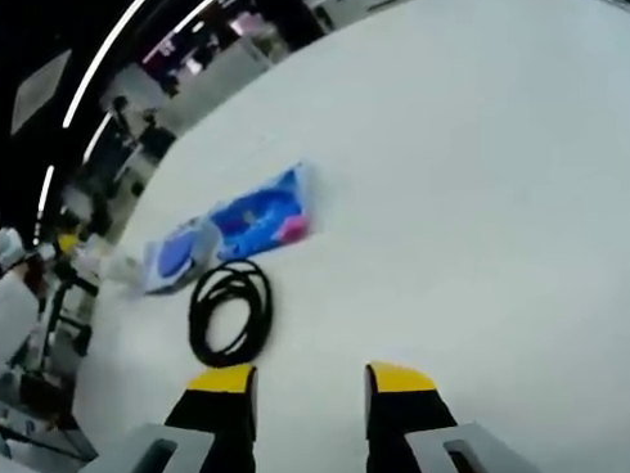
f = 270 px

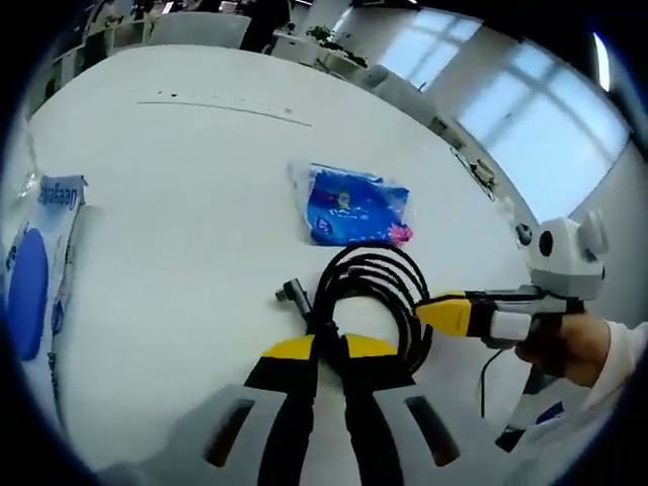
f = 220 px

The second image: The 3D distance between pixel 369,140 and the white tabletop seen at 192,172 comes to 33.0 centimetres.
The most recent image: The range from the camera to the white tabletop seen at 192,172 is 15.9 centimetres.
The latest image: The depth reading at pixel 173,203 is 13.5 centimetres.
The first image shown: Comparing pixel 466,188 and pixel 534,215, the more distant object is pixel 466,188.
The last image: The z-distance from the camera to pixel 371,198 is 23.4 centimetres.
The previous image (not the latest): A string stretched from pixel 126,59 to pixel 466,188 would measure 538.1 centimetres.
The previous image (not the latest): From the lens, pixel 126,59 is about 310.6 centimetres away.
